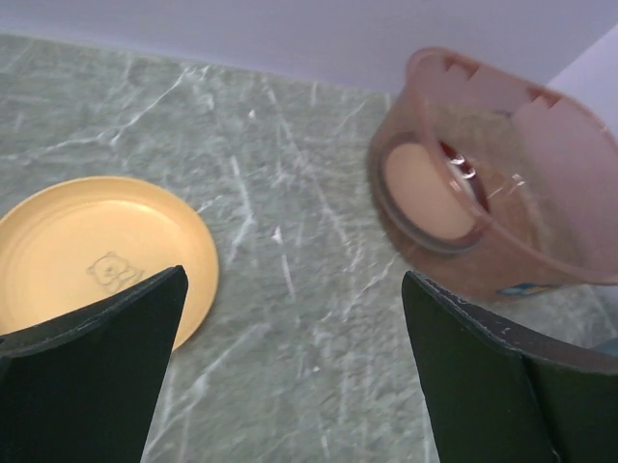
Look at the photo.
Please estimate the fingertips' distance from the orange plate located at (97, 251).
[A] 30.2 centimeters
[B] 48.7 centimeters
[A] 30.2 centimeters

